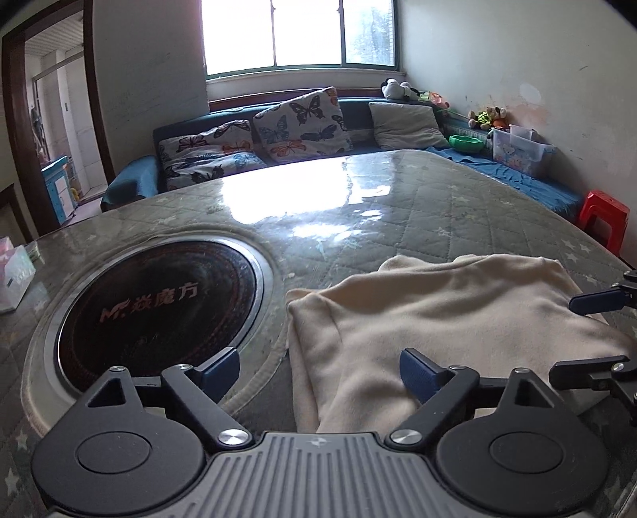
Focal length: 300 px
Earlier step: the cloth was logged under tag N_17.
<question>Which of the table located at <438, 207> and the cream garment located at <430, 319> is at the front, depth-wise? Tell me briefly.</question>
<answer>I'd say the cream garment.</answer>
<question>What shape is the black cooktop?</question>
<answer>The black cooktop is round.</answer>
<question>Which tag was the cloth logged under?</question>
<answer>N_17</answer>
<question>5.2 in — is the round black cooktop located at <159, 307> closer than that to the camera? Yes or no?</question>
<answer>No</answer>
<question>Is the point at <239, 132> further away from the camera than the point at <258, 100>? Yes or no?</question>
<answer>No</answer>
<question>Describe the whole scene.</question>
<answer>A cream cloth lies on a table with a dark cooktop set into it, and black gripper parts show in the foreground. Behind the table is a blue sofa with cushions under a bright window. Soft toys, a clear plastic bin and a red stool are on the right, and a doorway is on the left.</answer>
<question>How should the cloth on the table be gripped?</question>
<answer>Pinch an edge gently, then lift</answer>
